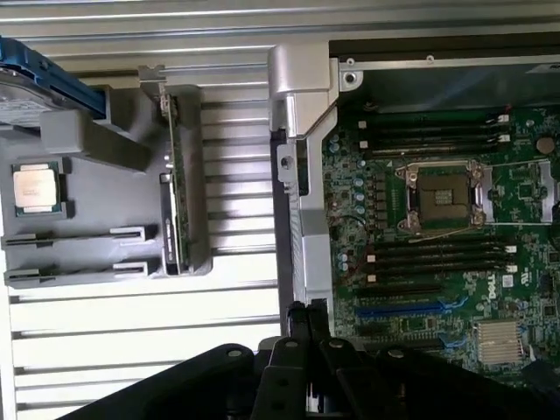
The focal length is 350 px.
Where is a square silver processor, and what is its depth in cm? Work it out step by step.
Position in the image: (36, 188)
Edge pixels: (33, 164), (37, 211)
Apparent size = sqrt((37 - 33)**2 + (211 - 164)**2) = 47 px
Real size ~ 4.9 cm
Depth = focal length * real size / apparent size = 350 * 4.9 / 47 = 36.5 cm
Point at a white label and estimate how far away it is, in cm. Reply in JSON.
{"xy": [16, 113], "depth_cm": 29.1}
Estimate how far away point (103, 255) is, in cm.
36.6
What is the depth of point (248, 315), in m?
0.38
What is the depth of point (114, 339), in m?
0.38
